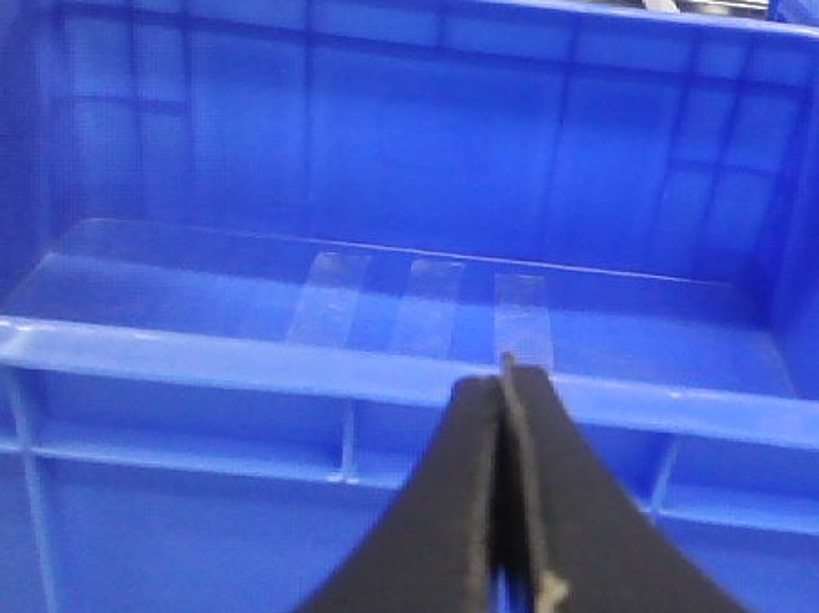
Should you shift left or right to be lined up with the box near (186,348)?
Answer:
left
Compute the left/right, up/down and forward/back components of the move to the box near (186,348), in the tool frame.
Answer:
left by 6.6 cm, down by 2.5 cm and forward by 6.6 cm
